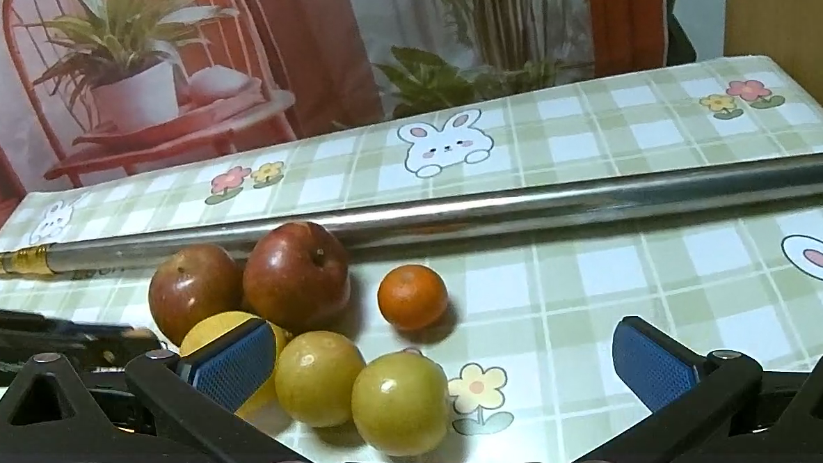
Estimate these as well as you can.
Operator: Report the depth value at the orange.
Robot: About 26.8 cm.
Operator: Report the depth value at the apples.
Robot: About 26.6 cm.
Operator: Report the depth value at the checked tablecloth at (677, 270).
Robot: About 27.1 cm.
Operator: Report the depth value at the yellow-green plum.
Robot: About 20.6 cm.
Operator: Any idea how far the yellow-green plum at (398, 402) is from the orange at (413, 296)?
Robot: approx 7.1 cm
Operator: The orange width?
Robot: 3.7 cm, roughly.
